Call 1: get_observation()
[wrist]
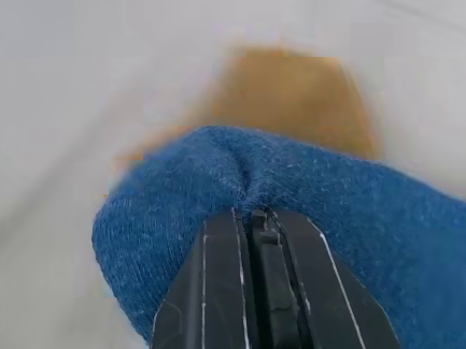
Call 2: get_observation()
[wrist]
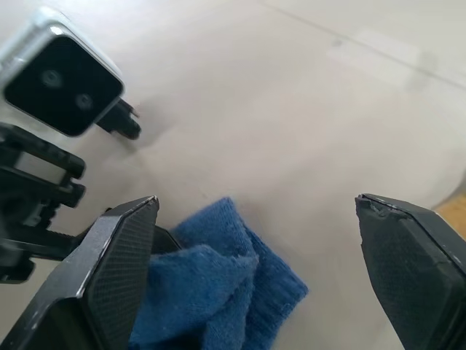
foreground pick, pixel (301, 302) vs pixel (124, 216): pixel (124, 216)
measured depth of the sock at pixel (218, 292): 4.2 in
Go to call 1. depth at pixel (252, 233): 3.3 in
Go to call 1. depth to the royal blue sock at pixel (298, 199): 4.1 in
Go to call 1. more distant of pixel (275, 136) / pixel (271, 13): pixel (271, 13)
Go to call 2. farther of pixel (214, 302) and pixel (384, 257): pixel (214, 302)
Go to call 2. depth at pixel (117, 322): 2.6 in
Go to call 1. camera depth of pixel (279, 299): 2.5 in
